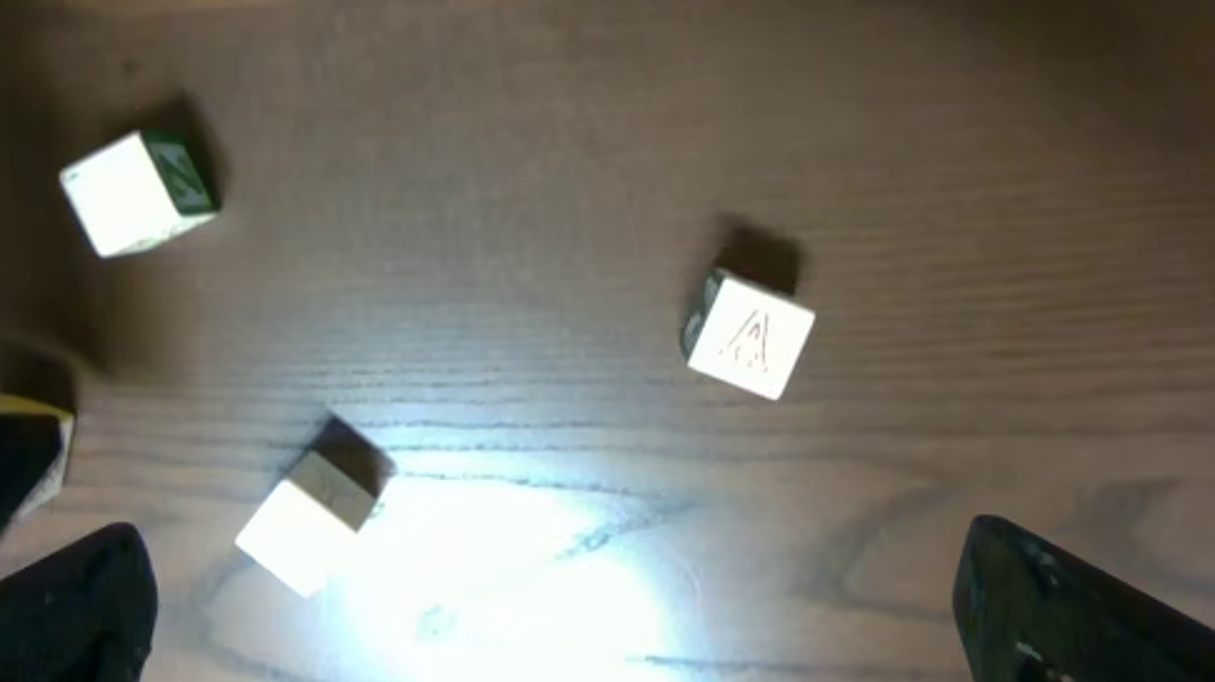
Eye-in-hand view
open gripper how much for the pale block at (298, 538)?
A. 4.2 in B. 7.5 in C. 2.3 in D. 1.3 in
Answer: D
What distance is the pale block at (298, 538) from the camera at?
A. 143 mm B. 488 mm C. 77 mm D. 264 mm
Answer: D
